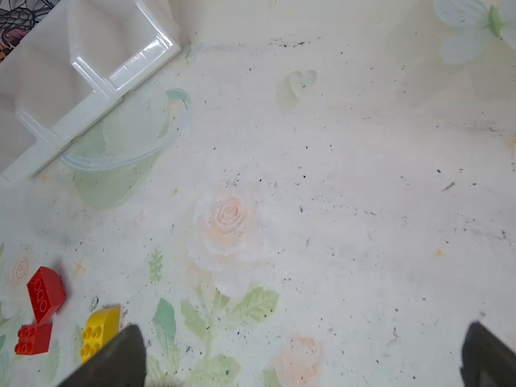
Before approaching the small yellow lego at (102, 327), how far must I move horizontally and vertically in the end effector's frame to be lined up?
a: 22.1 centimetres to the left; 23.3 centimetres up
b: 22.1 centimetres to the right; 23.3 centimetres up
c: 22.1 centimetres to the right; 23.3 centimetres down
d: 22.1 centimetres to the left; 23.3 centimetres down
d

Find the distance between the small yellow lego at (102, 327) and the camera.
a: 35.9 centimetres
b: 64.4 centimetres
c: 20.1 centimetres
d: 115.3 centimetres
a

